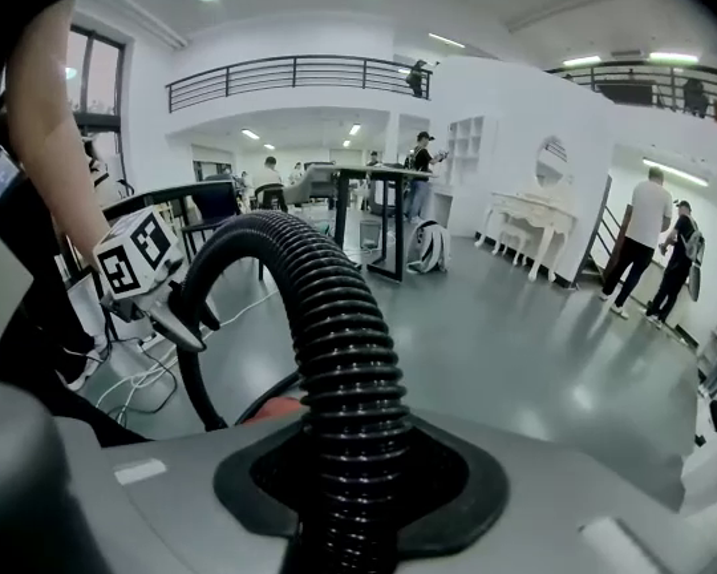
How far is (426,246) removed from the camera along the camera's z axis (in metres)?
1.558

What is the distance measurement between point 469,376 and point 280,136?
6391 mm

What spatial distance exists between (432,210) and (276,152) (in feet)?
14.630

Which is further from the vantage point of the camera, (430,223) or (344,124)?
(344,124)

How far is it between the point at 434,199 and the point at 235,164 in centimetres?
542.2

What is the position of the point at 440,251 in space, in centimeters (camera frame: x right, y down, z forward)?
(66.8, -29.7, 158.3)

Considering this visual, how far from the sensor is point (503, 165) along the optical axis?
7.269 feet

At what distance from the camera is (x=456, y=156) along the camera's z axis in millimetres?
2989

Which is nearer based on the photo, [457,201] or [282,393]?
[282,393]

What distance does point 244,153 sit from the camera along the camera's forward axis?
4.723 meters

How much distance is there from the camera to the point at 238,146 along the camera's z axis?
4574 millimetres

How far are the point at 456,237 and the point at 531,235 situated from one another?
114.0 centimetres

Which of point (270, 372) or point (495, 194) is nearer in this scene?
point (270, 372)

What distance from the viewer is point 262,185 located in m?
2.933

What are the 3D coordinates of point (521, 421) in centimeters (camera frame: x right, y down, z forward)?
(62.4, 49.8, 53.3)

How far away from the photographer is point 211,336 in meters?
0.899

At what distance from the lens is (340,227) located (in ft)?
4.130
